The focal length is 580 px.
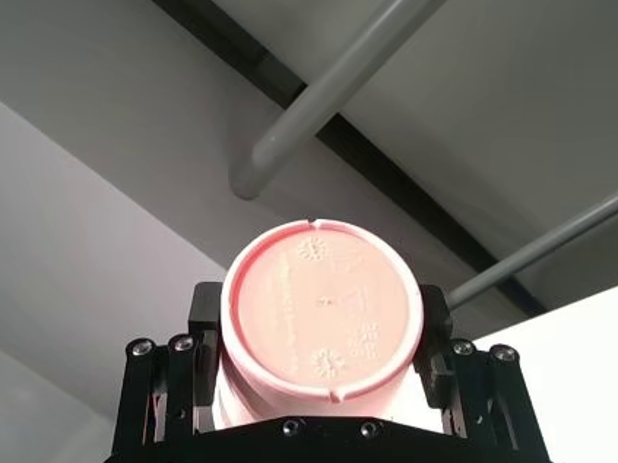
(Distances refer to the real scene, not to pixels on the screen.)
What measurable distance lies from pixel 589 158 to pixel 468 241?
26.3 centimetres

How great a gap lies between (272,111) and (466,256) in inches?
17.80

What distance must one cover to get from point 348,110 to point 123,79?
1.194 feet

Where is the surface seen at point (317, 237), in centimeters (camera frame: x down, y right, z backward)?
(0.2, 0.2, -16.6)

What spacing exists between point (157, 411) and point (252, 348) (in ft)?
0.090

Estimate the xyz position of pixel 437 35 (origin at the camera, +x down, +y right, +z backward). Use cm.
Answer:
(-27.8, 18.1, -82.6)

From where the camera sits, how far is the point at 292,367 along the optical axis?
14.4cm

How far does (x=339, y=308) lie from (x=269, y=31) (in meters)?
0.818

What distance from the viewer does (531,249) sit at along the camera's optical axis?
787mm

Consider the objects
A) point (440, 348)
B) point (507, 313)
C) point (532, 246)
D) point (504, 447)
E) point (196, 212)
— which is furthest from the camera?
point (507, 313)

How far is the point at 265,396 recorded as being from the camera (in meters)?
0.146

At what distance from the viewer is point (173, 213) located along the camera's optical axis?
70.0 cm

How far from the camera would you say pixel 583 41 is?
786 millimetres

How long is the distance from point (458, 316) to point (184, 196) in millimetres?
511

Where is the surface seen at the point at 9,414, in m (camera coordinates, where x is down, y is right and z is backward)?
(0.323, -0.530, -0.984)

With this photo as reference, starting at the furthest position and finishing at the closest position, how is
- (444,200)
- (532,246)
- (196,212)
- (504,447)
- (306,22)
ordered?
(444,200), (306,22), (532,246), (196,212), (504,447)

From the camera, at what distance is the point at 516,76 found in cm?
83.5

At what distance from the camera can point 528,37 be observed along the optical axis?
2.617 feet

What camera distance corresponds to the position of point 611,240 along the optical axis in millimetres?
955

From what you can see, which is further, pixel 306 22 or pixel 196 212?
pixel 306 22

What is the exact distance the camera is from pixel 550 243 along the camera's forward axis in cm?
76.7

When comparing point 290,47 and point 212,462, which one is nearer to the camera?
point 212,462

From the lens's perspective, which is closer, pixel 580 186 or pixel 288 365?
pixel 288 365
